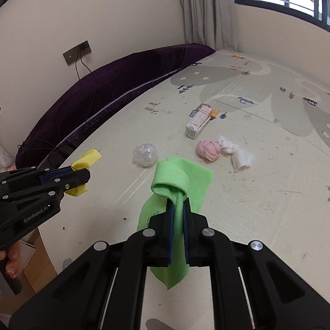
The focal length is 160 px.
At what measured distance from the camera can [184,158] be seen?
47.9 centimetres

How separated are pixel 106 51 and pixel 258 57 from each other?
45.14 inches

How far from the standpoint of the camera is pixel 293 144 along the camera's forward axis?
15.93 inches

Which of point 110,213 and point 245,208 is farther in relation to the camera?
point 110,213

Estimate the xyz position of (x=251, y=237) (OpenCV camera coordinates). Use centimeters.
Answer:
(20.9, 17.9, 30.9)

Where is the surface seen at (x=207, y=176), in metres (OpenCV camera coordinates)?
(0.040, 0.010, 0.142)

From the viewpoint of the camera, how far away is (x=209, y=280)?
279 mm

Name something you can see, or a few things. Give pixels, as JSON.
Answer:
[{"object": "green cloth", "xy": [177, 178]}]

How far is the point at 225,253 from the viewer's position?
59 millimetres

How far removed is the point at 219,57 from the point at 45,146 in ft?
4.15

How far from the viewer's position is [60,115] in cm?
59.7

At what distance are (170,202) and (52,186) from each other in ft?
0.37

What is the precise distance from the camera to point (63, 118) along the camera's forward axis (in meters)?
0.59

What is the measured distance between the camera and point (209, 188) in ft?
1.34

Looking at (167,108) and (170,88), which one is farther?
(170,88)

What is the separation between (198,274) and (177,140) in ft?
1.34

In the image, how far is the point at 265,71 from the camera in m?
0.72

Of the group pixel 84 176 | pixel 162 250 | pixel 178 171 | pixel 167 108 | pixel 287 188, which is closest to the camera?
pixel 162 250
